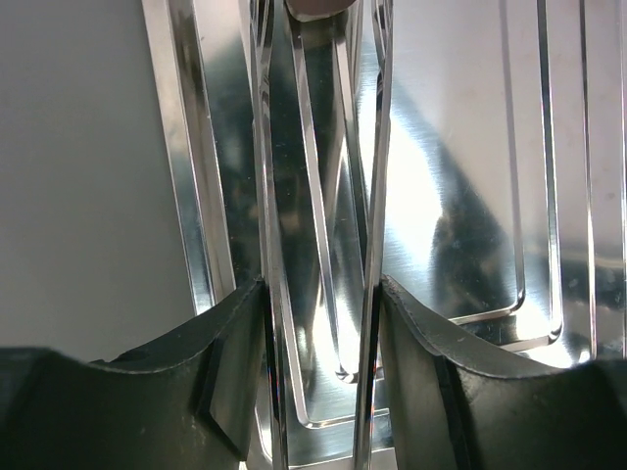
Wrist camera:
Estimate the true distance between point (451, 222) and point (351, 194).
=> ~5.6 cm
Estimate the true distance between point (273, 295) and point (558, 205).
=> ~16.2 cm
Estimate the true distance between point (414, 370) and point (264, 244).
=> ~11.6 cm
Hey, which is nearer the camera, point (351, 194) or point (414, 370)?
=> point (414, 370)
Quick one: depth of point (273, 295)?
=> ~19.2 cm
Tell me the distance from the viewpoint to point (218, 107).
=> ~17.9 cm
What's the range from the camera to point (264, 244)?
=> ~18.9 cm
